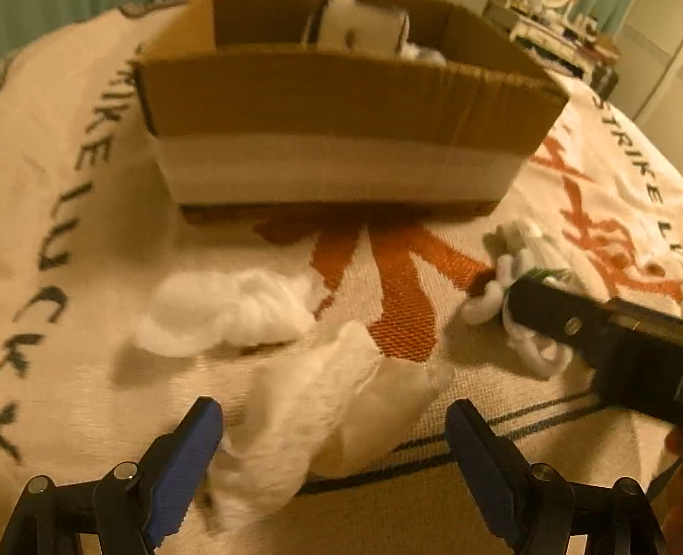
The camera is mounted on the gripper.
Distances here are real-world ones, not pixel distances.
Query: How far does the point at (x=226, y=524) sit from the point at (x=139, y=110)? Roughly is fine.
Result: approx. 31 cm
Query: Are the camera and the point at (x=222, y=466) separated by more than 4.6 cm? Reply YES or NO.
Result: YES
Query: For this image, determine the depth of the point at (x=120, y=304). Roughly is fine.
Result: approx. 16 cm
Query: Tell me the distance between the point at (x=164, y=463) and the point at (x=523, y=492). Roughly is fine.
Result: approx. 9 cm
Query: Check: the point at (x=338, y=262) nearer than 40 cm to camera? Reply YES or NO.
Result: YES
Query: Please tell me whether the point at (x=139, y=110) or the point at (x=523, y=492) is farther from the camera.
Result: the point at (x=139, y=110)
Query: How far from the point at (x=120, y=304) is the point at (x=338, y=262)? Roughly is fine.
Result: approx. 13 cm
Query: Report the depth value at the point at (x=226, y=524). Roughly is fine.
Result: approx. 10 cm
